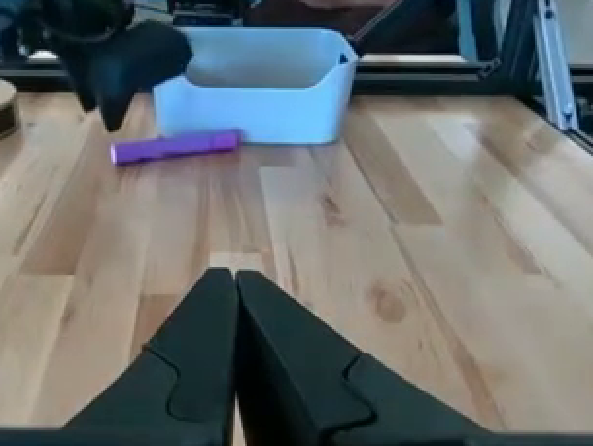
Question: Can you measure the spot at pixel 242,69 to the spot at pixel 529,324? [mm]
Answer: roughly 419 mm

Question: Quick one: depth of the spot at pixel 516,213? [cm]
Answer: About 52.3 cm.

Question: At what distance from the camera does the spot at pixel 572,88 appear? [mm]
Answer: Estimated at 718 mm.

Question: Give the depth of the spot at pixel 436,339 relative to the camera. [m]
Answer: The depth is 0.376 m.

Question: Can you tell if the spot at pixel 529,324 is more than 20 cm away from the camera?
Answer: yes

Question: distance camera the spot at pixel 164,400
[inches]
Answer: 2.4 in.

